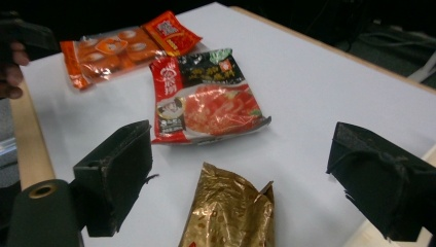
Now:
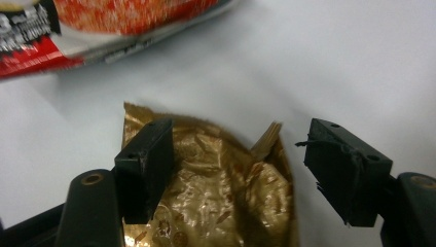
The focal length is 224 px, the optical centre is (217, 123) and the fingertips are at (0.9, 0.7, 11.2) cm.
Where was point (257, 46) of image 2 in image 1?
[269, 150]
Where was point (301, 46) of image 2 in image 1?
[292, 154]
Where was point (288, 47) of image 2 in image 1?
[285, 153]
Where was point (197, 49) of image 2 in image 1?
[239, 147]
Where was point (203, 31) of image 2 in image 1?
[243, 140]
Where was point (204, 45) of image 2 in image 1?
[243, 146]
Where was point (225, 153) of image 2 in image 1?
[246, 190]
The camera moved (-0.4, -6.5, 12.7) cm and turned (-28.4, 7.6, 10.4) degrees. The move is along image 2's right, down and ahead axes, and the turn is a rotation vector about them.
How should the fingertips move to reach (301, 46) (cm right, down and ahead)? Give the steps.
Match in image 1: (292, 154)
Lens distortion: small
Corrected for the turn = (292, 154) rotated by (28.4, -7.6, -10.4) degrees = (258, 28)
Disparity in x = 258 - 301 = -43 px
Pixels from centre = 258 - 217 = 41 px
Depth = (focal length * move right - pixels from centre * move ahead) / disparity = (224 * (-0.4) - 41 * 12.7) / (-43) = (-89.6 - 520.7) / (-43) = -610.3 / (-43) = 14.2 cm
Right of the camera = (x - centre x) * depth / focal length = (301 - 217) * 14.2 / 224 = 5.3 cm
Down from the camera = (y - centre y) * depth / focal length = (46 - 123) * 14.2 / 224 = -4.9 cm
From the fingertips = (right, down, depth) - fingertips = (5.3, -4.9, 14.2) - (0.9, 0.7, 11.2) = (4.4, -5.6, 3.0) cm
Between the fingers? no
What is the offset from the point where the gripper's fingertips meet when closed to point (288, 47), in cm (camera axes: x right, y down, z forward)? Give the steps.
Match in image 1: (285, 153)
Lens distortion: small
Corrected for the turn = (285, 153) rotated by (28.4, -7.6, -10.4) degrees = (251, 28)
Disparity in x = 251 - 288 = -37 px
Pixels from centre = 251 - 217 = 34 px
Depth = (focal length * move right - pixels from centre * move ahead) / disparity = (224 * (-0.4) - 34 * 12.7) / (-37) = (-89.6 - 431.8) / (-37) = -521.4 / (-37) = 14.1 cm
Right of the camera = (x - centre x) * depth / focal length = (288 - 217) * 14.1 / 224 = 4.5 cm
Down from the camera = (y - centre y) * depth / focal length = (47 - 123) * 14.1 / 224 = -4.8 cm
From the fingertips = (right, down, depth) - fingertips = (4.5, -4.8, 14.1) - (0.9, 0.7, 11.2) = (3.6, -5.5, 2.9) cm
Between the fingers? no
